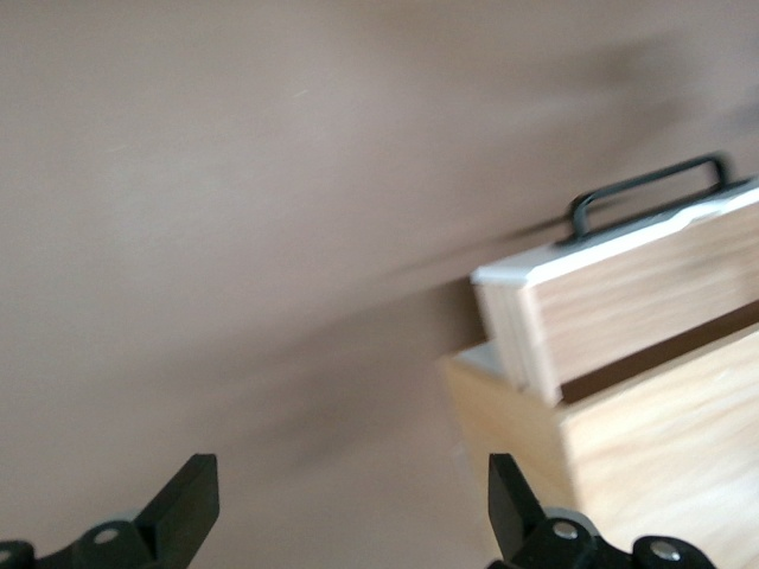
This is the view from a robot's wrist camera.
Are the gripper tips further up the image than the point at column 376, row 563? Yes
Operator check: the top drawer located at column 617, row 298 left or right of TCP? Right
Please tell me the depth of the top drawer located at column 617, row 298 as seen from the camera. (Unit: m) 0.403 m
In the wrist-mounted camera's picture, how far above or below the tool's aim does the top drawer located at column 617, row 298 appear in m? Up: 0.034 m
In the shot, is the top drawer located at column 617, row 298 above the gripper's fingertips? Yes
